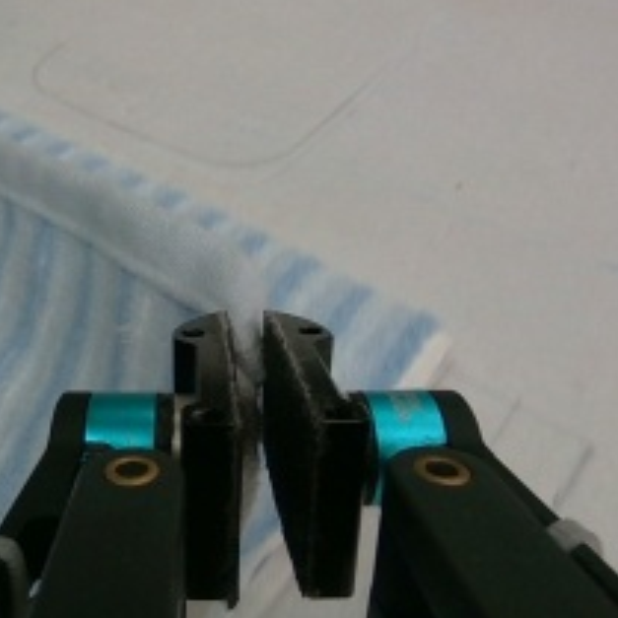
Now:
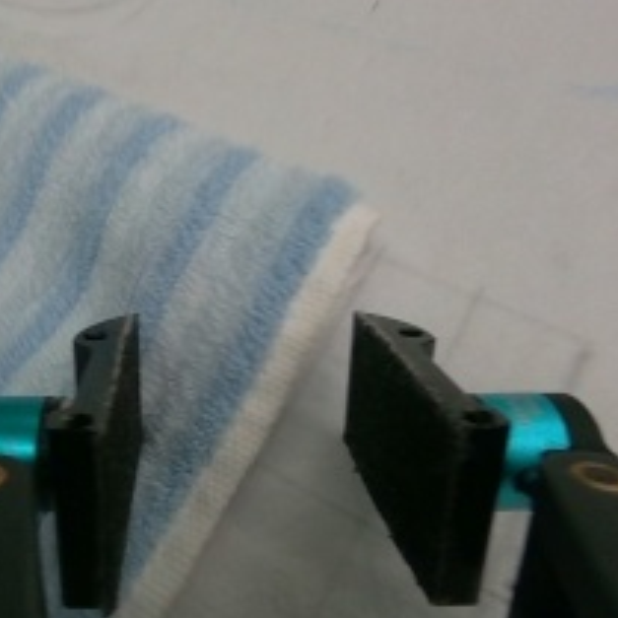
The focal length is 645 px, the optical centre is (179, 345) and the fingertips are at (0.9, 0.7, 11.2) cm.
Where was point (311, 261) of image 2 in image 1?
[408, 365]
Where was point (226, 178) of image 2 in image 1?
[353, 306]
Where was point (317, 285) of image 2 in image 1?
[411, 380]
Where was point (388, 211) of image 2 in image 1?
[460, 339]
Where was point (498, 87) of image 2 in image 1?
[545, 257]
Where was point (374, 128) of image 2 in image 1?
[453, 279]
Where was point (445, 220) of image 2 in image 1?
[498, 349]
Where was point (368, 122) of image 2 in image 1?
[449, 274]
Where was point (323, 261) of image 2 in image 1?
[415, 366]
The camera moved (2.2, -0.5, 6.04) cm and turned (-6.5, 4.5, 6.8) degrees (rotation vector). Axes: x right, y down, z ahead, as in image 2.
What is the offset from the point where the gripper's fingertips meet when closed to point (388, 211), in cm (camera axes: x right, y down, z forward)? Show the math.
Same point in image 1: (460, 339)
Lens distortion: small
With the camera's turn undone = (460, 339) rotated by (6.5, -4.5, -6.8) degrees = (397, 237)
Parallax in y = 237 − 211 = 26 px
Pixels from centre = 237 − 345 = -108 px
Depth = (focal length × move down − pixels from centre × move ahead) / parallax = (645 × (-0.5) − (-108) × 6.04) / 26 = (-322.5 − (-652.32)) / 26 = 329.82 / 26 = 12.7 cm
Right of the camera = (x − centre x) × depth / focal length = (388 − 179) × 12.7 / 645 = 4.1 cm
Down from the camera = (y − centre y) × depth / focal length = (211 − 345) × 12.7 / 645 = -2.6 cm
From the fingertips = (right, down, depth) − fingertips = (4.1, -2.6, 12.7) − (0.9, 0.7, 11.2) = (3.2, -3.3, 1.5) cm
Between the fingers? no
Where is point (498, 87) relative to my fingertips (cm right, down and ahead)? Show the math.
Same point in image 1: (545, 257)
Lens distortion: small
With the camera's turn undone = (545, 257) rotated by (6.5, -4.5, -6.8) degrees = (472, 147)
Parallax in y = 147 − 87 = 60 px
Pixels from centre = 147 − 345 = -198 px
Depth = (focal length × move down − pixels from centre × move ahead) / parallax = (645 × (-0.5) − (-198) × 6.04) / 60 = (-322.5 − (-1195.92)) / 60 = 873.42 / 60 = 14.6 cm
Right of the camera = (x − centre x) × depth / focal length = (498 − 179) × 14.6 / 645 = 7.2 cm
Down from the camera = (y − centre y) × depth / focal length = (87 − 345) × 14.6 / 645 = -5.8 cm
From the fingertips = (right, down, depth) − fingertips = (7.2, -5.8, 14.6) − (0.9, 0.7, 11.2) = (6.3, -6.5, 3.4) cm
Between the fingers? no
